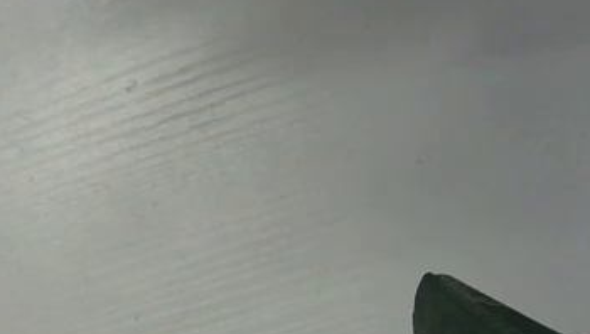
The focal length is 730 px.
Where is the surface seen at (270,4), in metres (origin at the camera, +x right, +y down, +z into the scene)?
(-0.007, -0.042, 0.191)

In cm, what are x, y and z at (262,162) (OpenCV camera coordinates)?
(-1.0, -0.1, 21.1)

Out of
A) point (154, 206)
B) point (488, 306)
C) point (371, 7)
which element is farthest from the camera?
point (154, 206)

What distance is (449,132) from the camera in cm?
21.0

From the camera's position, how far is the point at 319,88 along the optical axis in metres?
0.202

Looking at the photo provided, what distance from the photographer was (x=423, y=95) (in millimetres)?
204

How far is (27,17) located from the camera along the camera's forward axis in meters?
0.189

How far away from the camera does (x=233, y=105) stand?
0.203 meters

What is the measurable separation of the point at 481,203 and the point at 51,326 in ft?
0.466

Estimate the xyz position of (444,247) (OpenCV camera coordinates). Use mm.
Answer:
(44, 24, 227)

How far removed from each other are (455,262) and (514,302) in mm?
25

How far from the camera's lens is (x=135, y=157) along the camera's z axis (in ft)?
0.684

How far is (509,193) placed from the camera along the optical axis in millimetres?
219

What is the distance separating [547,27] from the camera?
0.197 meters

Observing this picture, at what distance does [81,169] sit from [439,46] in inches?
4.15

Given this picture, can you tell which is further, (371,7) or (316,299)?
(316,299)

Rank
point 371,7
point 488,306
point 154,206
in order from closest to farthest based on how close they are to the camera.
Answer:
point 488,306 < point 371,7 < point 154,206

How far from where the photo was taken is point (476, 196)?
8.62 inches

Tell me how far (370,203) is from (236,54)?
59mm

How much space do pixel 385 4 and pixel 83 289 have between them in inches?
4.99

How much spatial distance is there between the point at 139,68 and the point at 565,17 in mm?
111

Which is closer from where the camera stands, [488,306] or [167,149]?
[488,306]

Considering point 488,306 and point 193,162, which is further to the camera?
point 193,162
